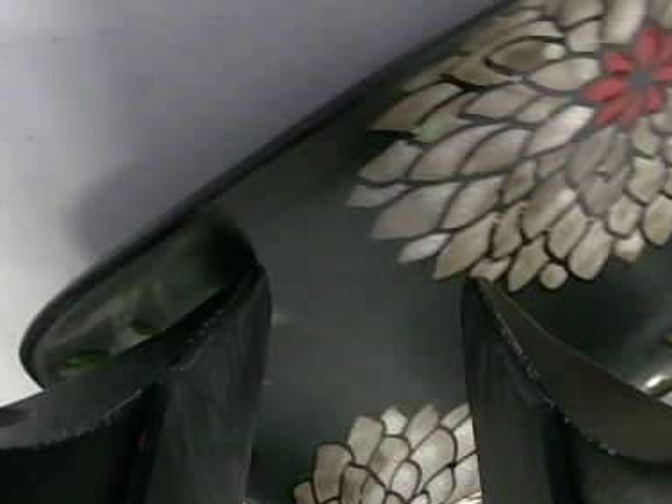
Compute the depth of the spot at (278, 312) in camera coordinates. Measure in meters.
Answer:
0.162m
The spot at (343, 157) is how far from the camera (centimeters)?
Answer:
13.7cm
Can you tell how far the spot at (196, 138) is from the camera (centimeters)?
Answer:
13.6cm
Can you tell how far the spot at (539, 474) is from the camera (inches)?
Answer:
2.9in
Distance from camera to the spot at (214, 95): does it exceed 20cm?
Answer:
no
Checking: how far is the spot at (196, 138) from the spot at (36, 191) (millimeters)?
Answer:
31mm
